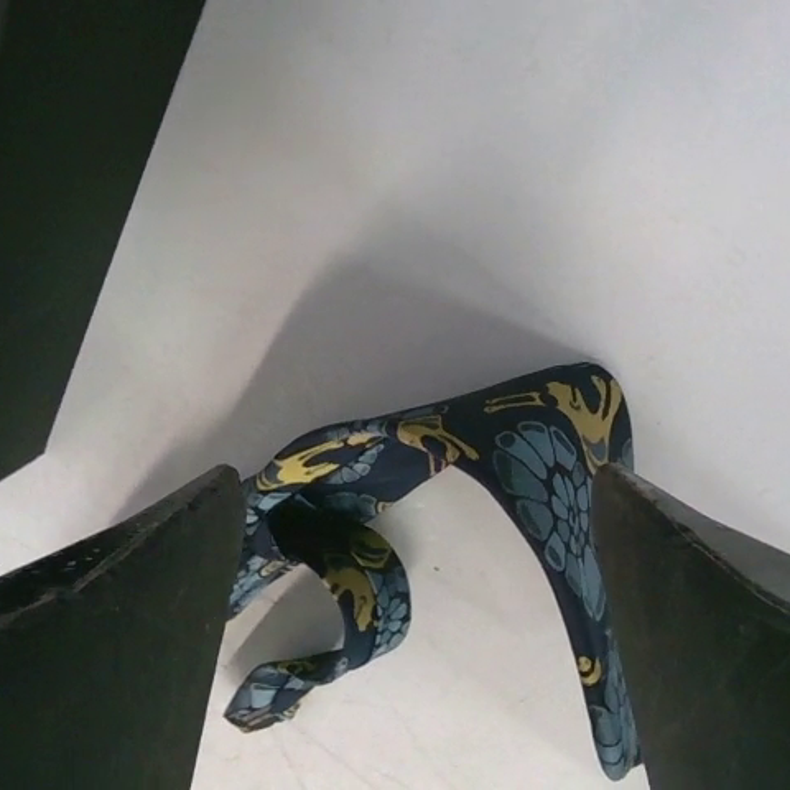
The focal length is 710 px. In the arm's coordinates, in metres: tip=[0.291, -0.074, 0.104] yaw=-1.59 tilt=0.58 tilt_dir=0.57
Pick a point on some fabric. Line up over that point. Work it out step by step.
Fabric: at (530, 432)
Going straight down, the gripper lands at: (518, 335)
Offset right in the image ≈ 0.015 m
Offset up in the image ≈ -0.011 m
Image right, in the arm's axes = (cos(yaw), sin(yaw)) = (cos(-1.59), sin(-1.59)) = (-0.019, -1.000)
Image up, in the arm's axes = (-sin(yaw), cos(yaw)) = (1.000, -0.019)
Move = offset right × image right + offset up × image up = 0.015 × (-0.019, -1.000) + (-0.011) × (1.000, -0.019) = (-0.011, -0.015) m
New position = tip + move = (0.291, -0.074) + (-0.011, -0.015) = (0.280, -0.089) m
Distance to move = √((-0.011)² + (-0.015)²) = 0.019 m
Lined up already (within 0.02 m)? 0.019 < 0.02, so yes
